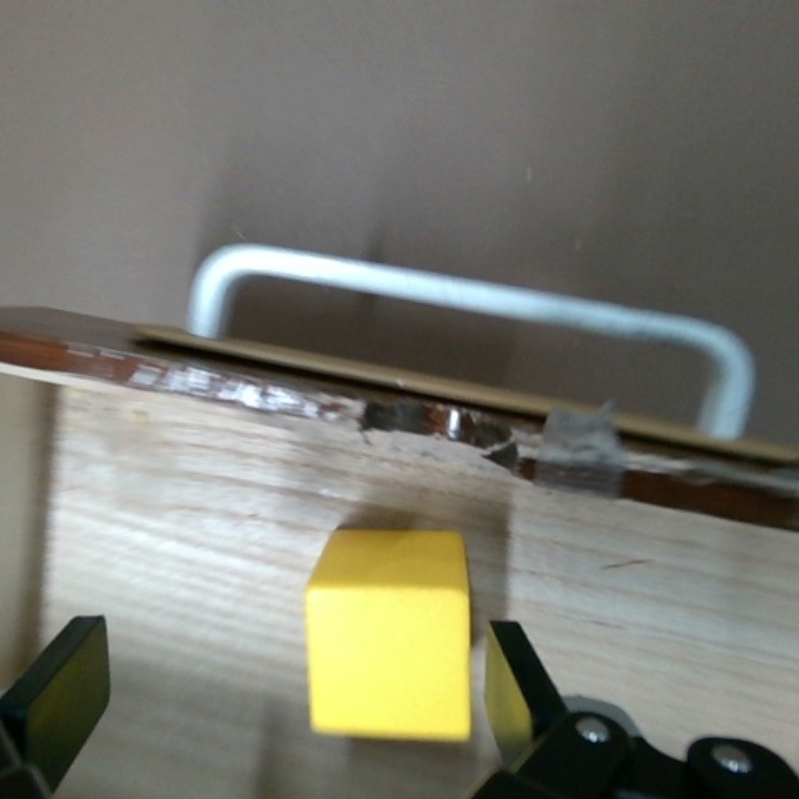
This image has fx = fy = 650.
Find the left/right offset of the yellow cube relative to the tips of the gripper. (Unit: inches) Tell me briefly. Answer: Probably 0.9in right.
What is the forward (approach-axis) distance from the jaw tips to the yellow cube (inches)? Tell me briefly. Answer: Approx. 1.1in.
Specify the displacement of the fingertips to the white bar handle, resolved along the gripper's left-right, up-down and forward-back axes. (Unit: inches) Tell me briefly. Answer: The move is 4.8in right, 2.3in up and 1.1in forward.
